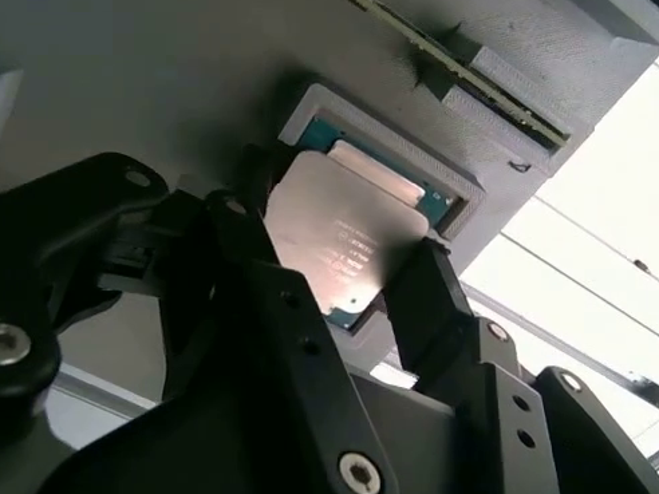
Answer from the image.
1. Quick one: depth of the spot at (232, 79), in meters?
0.141 meters
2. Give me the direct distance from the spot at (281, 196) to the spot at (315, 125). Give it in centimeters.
2.0 centimeters
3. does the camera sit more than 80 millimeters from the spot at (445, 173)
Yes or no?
yes
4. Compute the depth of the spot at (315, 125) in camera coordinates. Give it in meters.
0.135 meters
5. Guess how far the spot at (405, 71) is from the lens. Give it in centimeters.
14.1 centimeters
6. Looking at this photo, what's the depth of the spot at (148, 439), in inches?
2.5 inches
